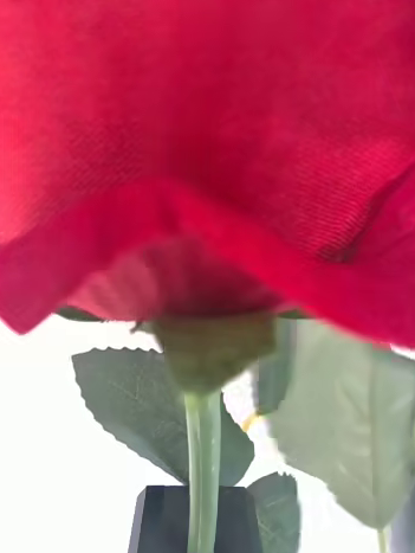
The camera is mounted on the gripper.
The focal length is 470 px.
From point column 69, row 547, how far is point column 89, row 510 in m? ~0.014 metres
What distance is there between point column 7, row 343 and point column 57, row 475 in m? ~0.047 metres
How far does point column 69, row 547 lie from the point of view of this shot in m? ~0.154 metres
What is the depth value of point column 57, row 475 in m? ~0.149 metres
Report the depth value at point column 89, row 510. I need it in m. ~0.154 metres
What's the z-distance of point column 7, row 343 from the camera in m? ~0.139 metres
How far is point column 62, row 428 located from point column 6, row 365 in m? ~0.027 metres
